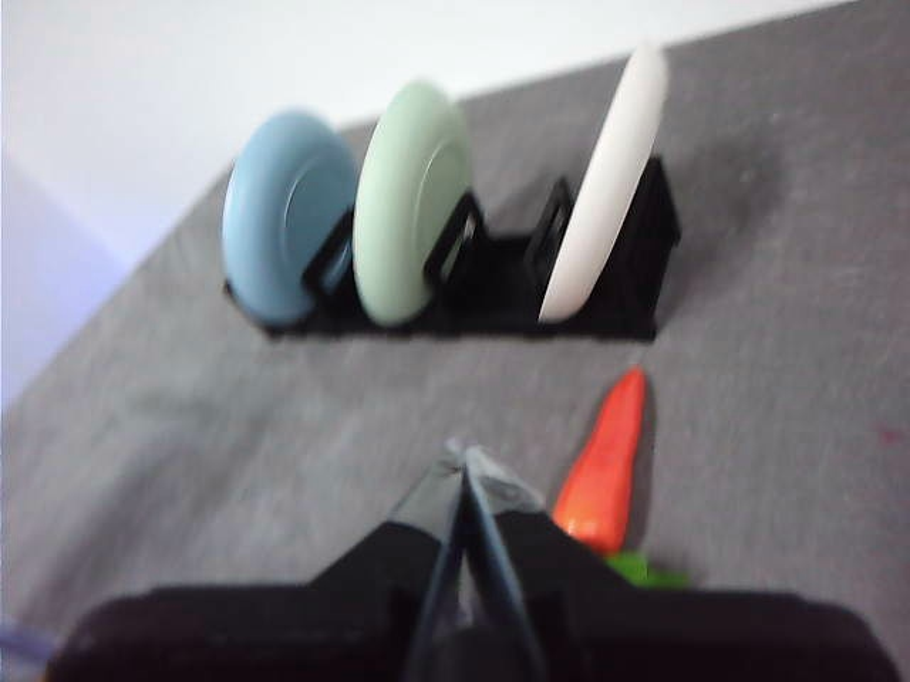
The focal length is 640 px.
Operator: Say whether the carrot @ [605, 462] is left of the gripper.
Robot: Nope.
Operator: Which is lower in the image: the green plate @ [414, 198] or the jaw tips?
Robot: The jaw tips.
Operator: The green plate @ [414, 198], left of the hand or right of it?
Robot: Left.
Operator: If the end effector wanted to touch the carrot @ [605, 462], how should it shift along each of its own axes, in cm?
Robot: Right by 8.3 cm, down by 13.3 cm and forward by 21.2 cm.
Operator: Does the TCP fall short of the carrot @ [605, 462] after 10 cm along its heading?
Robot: Yep.
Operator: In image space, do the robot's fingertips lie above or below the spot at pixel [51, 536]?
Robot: Above.
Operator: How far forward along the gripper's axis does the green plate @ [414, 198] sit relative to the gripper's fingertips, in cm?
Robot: 35.2 cm.
